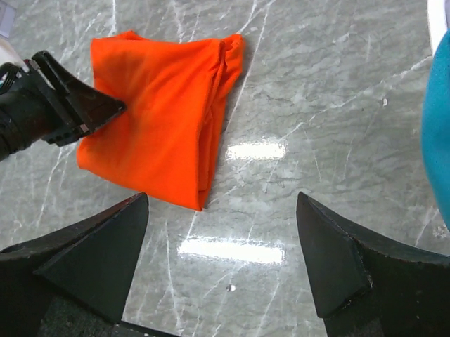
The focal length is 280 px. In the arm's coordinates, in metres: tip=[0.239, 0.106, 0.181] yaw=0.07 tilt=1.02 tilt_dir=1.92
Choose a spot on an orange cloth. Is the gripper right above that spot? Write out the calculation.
Orange cloth: pixel (157, 150)
Where the gripper would land: (291, 196)
Offset right in the image ≈ -0.162 m
Offset up in the image ≈ 0.057 m
Image right, in the arm's axes = (cos(yaw), sin(yaw)) = (cos(0.07), sin(0.07)) = (0.998, 0.070)
Image up, in the arm's axes = (-sin(yaw), cos(yaw)) = (-0.070, 0.998)
Move = offset right * image right + offset up * image up = -0.162 * (0.998, 0.070) + 0.057 * (-0.070, 0.998) = (-0.166, 0.046) m
Goal = tip + move = (0.239, 0.106) + (-0.166, 0.046) = (0.073, 0.152) m
Length of the move = sqrt((-0.166)^2 + 0.046^2) = 0.172 m
Lined up (within 0.02 m)? 0.172 >= 0.02, so no
